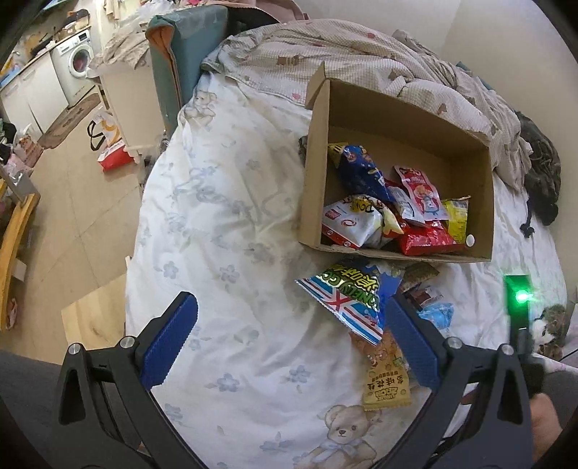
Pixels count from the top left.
From the look of it, the spot at [223, 366] is 19.4 cm from the camera.
Of the spot at [323, 136] and the spot at [330, 110], the one sitting further away is the spot at [330, 110].
The scene depth at the spot at [435, 260] is 21.0 cm.
Along the camera's viewing axis, the spot at [342, 349] is 22.4 cm out.
The depth of the spot at [223, 294] is 23.4 cm.
From the lens, the spot at [413, 249] is about 21.6 cm away.
The distance from the spot at [413, 249] to the spot at [223, 366] is 23.9 cm.
